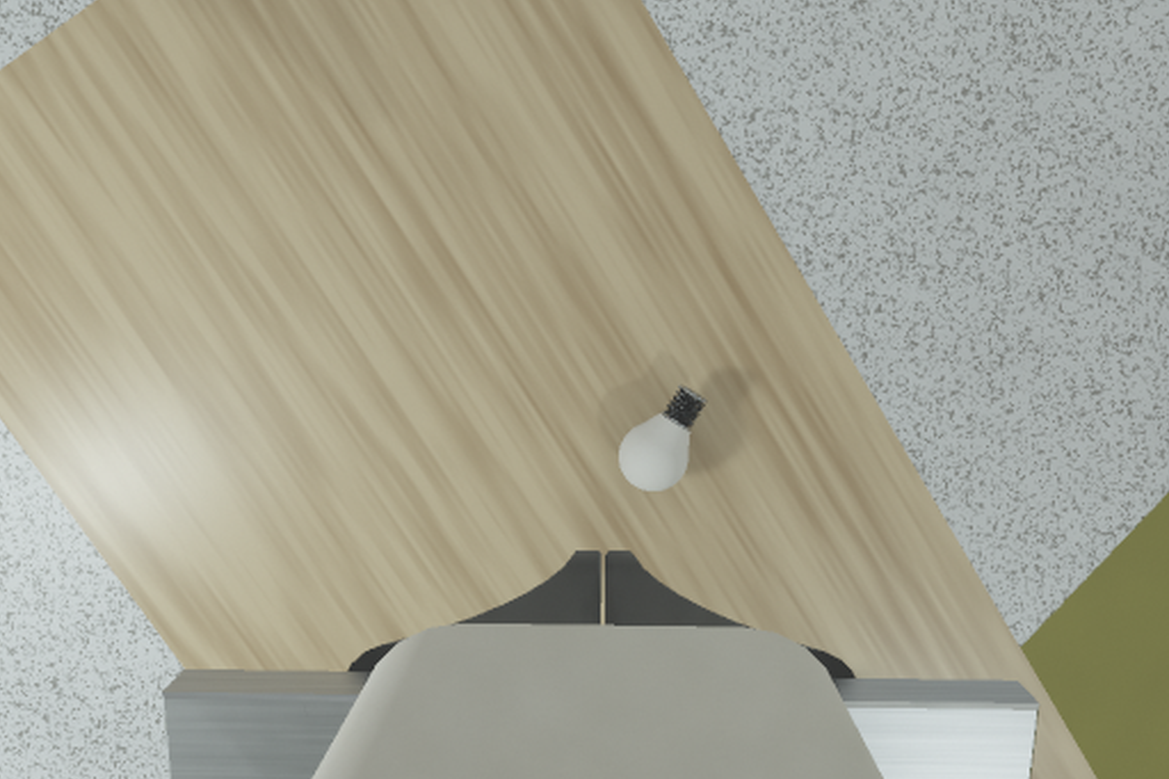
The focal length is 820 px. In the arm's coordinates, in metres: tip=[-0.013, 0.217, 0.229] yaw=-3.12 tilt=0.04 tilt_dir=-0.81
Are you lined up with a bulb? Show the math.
Bulb: at (660, 444)
Going straight down, the gripper lands at: (615, 429)
Gap right in the picture ≈ 0.015 m
Gap up in the picture ≈ 0.000 m
Picture right, in the arm's axes = (cos(yaw), sin(yaw)) = (cos(-3.12), sin(-3.12)) = (-1.000, -0.022)
Picture up, in the arm's axes = (-sin(yaw), cos(yaw)) = (0.022, -1.000)
Move = gap right × picture right + gap up × picture up = 0.015 × (-1.000, -0.022) + 0.000 × (0.022, -1.000) = (-0.015, 0.000) m
Target = tip + move = (-0.013, 0.217) + (-0.015, 0.000) = (-0.028, 0.217) m
Length of the move = √((-0.015)² + 0.000²) = 0.015 m
Lined up (within 0.02 m)? 0.015 < 0.02, so yes
